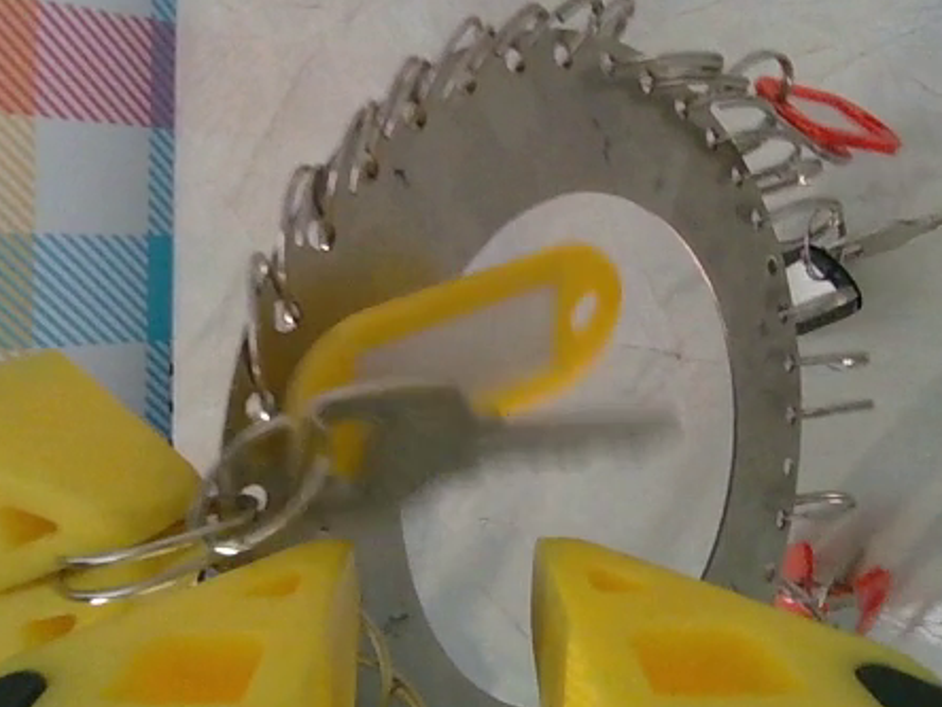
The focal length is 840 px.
**What two moves in the plane perpendicular to the gripper's axis would put the TCP in line with the yellow tag? Answer in a sentence.**
The offset is 0.4 inches to the right and 0.5 inches up.

**What's the spacing between the jaw tips and the silver key @ (898, 232)? Answer in a sentence.**
The gap is 6.9 inches.

**How far does the hand need to go straight ahead to be even with the yellow tag? Tell me briefly.**
About 1.3 inches.

